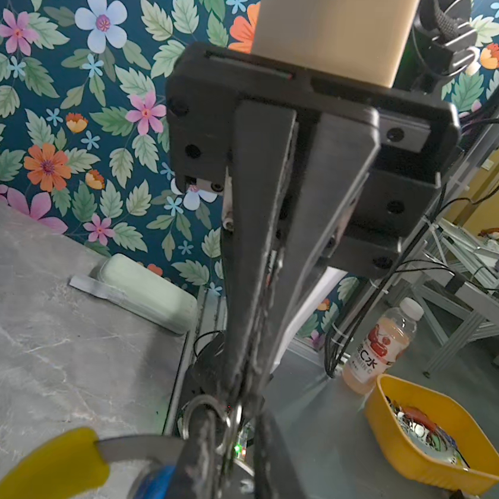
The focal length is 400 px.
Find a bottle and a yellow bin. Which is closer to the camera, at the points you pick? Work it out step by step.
Bottle: pixel (393, 331), depth: about 72.7 cm
Yellow bin: pixel (425, 470), depth: about 63.7 cm
Comparison: 63.7 < 72.7
Answer: yellow bin
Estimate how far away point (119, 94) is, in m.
0.700
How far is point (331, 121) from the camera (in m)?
0.133
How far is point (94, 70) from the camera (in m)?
0.688
